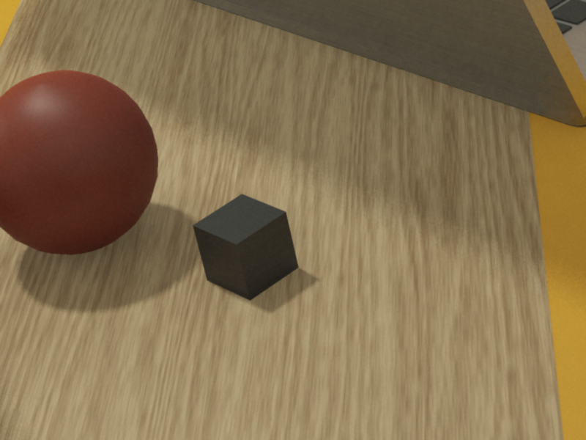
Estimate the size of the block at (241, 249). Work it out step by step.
True size ≈ 3.6 cm
Endpoints: (205, 273), (287, 220)
Size in the image = √((287 - 205)² + (273 - 220)²) = 98 px
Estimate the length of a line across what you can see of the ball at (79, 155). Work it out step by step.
True size ≈ 6.5 cm
Endpoints: (79, 72), (79, 254)
Size in the image = 254 - 72 = 182 px
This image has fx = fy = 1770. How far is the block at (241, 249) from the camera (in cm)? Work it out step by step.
Depth = focal length · true size / size in the image = 1770 · 3.6 / 98 = 65.0 cm
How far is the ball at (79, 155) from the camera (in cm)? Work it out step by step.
Depth = focal length · true size / size in the image = 1770 · 6.5 / 182 = 63.2 cm
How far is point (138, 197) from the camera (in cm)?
62.9
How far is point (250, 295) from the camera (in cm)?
60.4
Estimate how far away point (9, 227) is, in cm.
62.8
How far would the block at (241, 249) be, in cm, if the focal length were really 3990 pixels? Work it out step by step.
Depth = focal length · true size / size in the image = 3990 · 3.6 / 98 = 146.6 cm
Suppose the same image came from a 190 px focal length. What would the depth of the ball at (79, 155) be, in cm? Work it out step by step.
Depth = focal length · true size / size in the image = 190 · 6.5 / 182 = 6.8 cm
